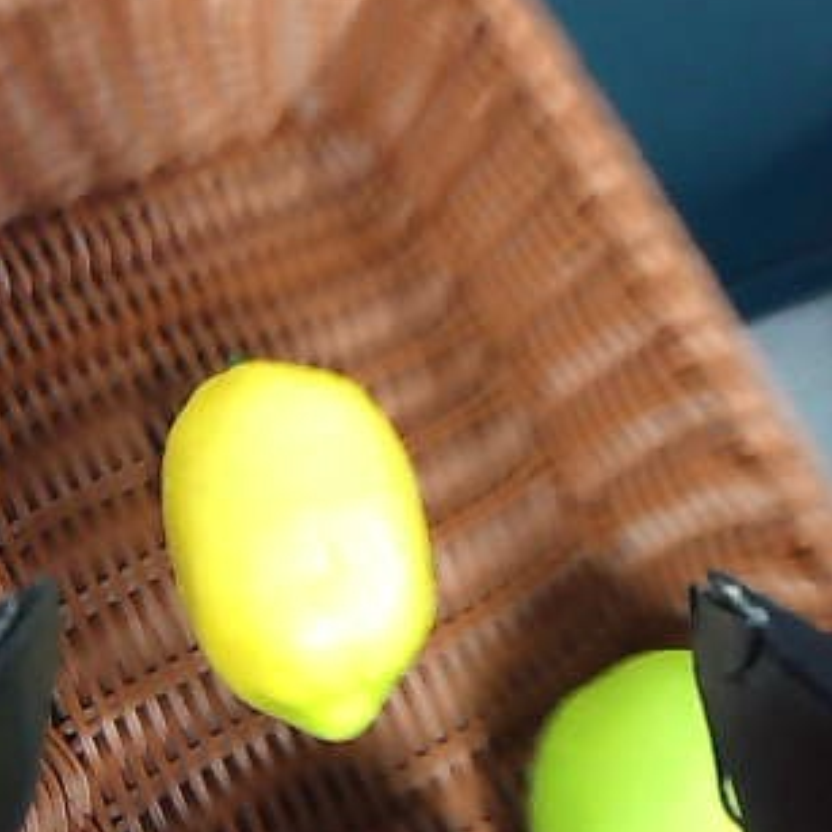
how wide would u say the lemon is -> A grasp on the lemon requires a jaw opening of about 0.052 meters.
Report the longest visible dimension of the lemon. -> The span of the lemon along its longest direction is 0.080 meters.
Is the brown wicker basket nearer to the camera than the lemon, or the other way round? -> Between the lemon and the brown wicker basket, the one that comes first in depth is the lemon.
